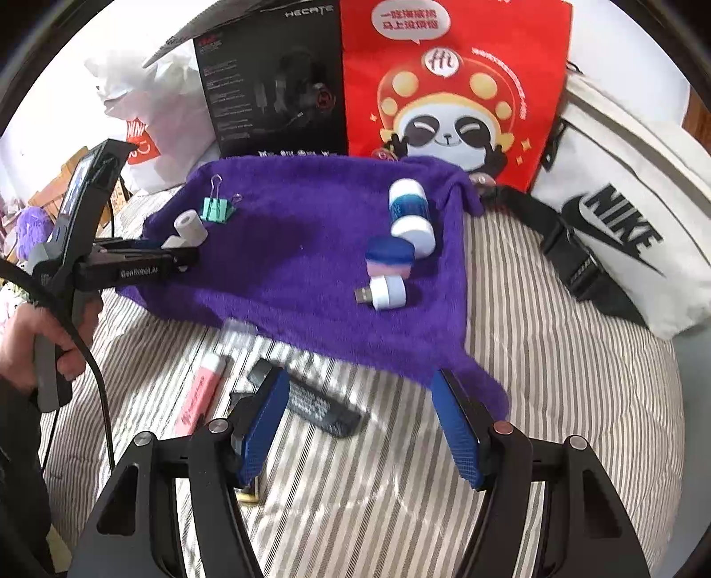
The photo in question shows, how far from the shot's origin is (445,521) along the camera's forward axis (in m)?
0.120

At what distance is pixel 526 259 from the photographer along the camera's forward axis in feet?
0.779

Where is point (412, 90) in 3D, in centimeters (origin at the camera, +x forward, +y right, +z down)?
(21.4, 5.2, -21.5)

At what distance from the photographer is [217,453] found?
61mm

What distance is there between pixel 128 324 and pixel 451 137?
0.395m

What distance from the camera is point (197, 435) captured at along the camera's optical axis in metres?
0.065

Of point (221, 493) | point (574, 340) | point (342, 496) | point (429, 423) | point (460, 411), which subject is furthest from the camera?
point (574, 340)

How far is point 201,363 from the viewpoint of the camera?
0.608ft

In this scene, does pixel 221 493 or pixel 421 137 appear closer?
pixel 221 493

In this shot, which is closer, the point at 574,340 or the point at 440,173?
the point at 574,340

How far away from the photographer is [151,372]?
0.179 metres

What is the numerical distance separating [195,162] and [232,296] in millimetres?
323

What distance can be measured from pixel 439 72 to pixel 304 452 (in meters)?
0.341

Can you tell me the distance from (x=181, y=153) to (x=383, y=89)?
1.007 ft

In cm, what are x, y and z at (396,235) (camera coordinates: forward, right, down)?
(21.0, 2.8, -5.2)

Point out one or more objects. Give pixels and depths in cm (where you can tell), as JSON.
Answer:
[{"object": "blue lid", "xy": [390, 258], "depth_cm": 19.0}, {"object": "pink tube", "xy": [200, 391], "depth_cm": 16.1}, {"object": "blue-and-white tube", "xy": [411, 214], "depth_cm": 21.4}, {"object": "Nike bag", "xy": [622, 214]}, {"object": "small white USB adapter", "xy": [387, 291], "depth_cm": 18.7}, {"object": "striped bedding", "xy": [556, 378], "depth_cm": 16.7}]

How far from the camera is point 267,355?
188mm

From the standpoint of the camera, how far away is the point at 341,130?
0.289m
